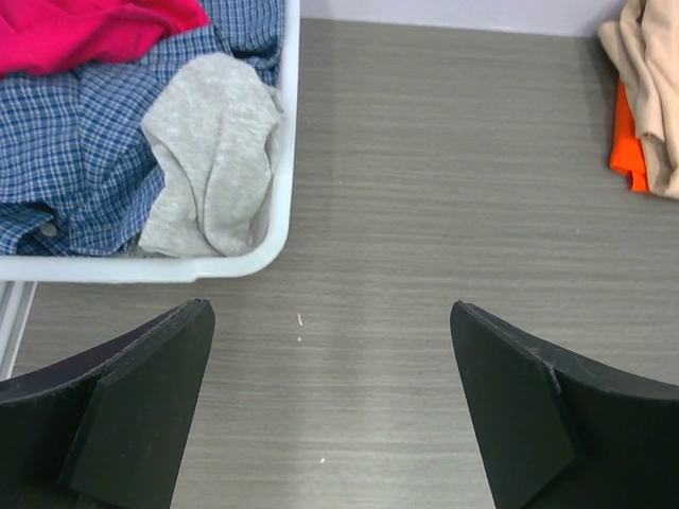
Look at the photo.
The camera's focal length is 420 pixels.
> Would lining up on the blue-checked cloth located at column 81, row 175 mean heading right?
no
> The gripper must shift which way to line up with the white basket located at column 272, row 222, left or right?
It's left for the white basket located at column 272, row 222.
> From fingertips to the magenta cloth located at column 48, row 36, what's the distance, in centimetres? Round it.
It measures 28 centimetres.
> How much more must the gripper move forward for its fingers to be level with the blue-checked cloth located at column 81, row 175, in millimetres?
Roughly 150 millimetres ahead of the tips.
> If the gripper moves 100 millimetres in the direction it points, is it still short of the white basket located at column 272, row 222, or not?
yes
